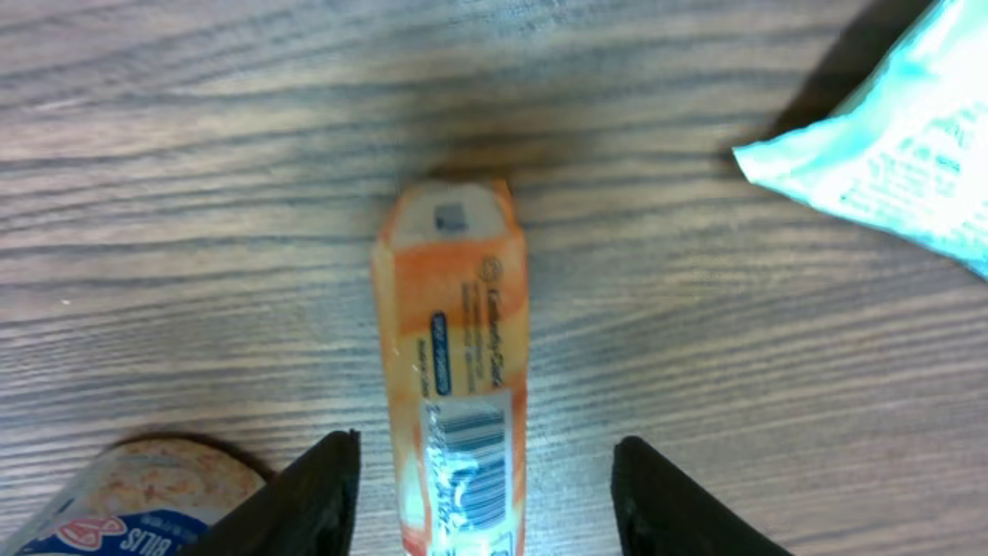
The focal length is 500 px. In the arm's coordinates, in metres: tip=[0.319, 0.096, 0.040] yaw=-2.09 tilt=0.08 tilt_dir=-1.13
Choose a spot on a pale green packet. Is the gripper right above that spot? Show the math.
Pale green packet: pixel (883, 167)
Where the gripper would land: (488, 459)
Gap right in the image ≈ 0.082 m
Gap up in the image ≈ 0.050 m
Image right, in the arm's axes = (cos(yaw), sin(yaw)) = (cos(-2.09), sin(-2.09)) = (-0.496, -0.868)
Image up, in the arm's axes = (-sin(yaw), cos(yaw)) = (0.868, -0.496)
Move = gap right * image right + gap up * image up = 0.082 * (-0.496, -0.868) + 0.050 * (0.868, -0.496) = (0.003, -0.096) m
New position = tip + move = (0.319, 0.096) + (0.003, -0.096) = (0.322, 0.000) m
Length of the move = sqrt(0.003^2 + (-0.096)^2) = 0.096 m
Lined up (within 0.02 m)? 0.096 >= 0.02, so no
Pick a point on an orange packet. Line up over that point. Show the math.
Orange packet: pixel (451, 272)
Where the gripper would land: (488, 459)
Gap right in the image ≈ -0.006 m
Gap up in the image ≈ 0.038 m
Image right, in the arm's axes = (cos(yaw), sin(yaw)) = (cos(-2.09), sin(-2.09)) = (-0.496, -0.868)
Image up, in the arm's axes = (-sin(yaw), cos(yaw)) = (0.868, -0.496)
Move = gap right * image right + gap up * image up = -0.006 * (-0.496, -0.868) + 0.038 * (0.868, -0.496) = (0.036, -0.014) m
New position = tip + move = (0.319, 0.096) + (0.036, -0.014) = (0.355, 0.082) m
Length of the move = sqrt(0.036^2 + (-0.014)^2) = 0.039 m
Lined up already (within 0.02 m)? 0.039 >= 0.02, so no
